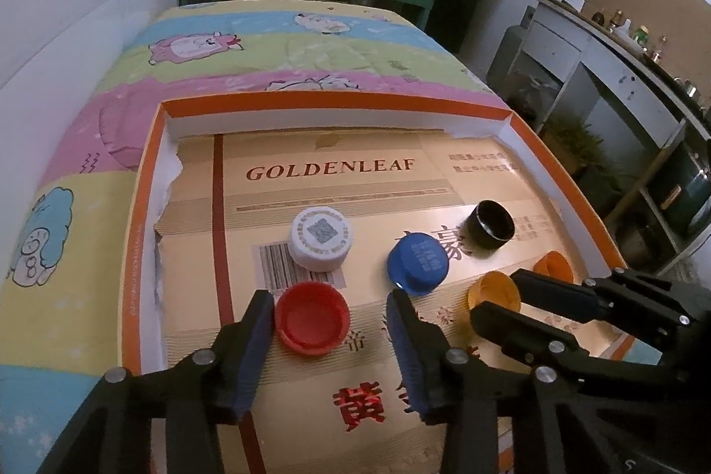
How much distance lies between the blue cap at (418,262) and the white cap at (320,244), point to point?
46 mm.
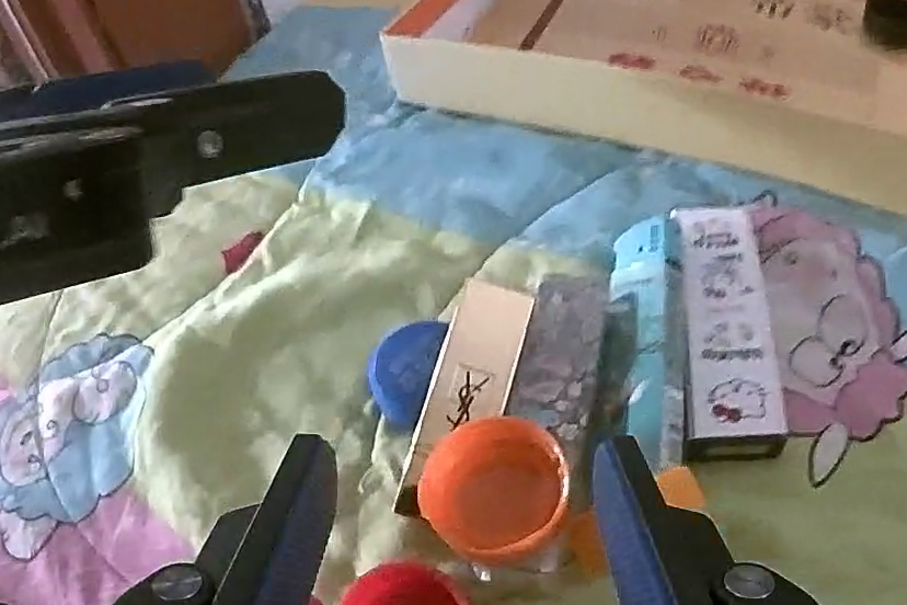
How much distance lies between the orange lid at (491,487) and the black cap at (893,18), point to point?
258 mm.
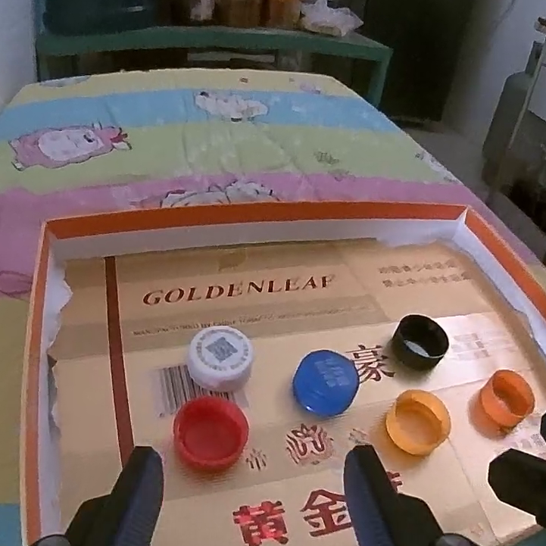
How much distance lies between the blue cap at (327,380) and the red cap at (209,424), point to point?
57 mm.
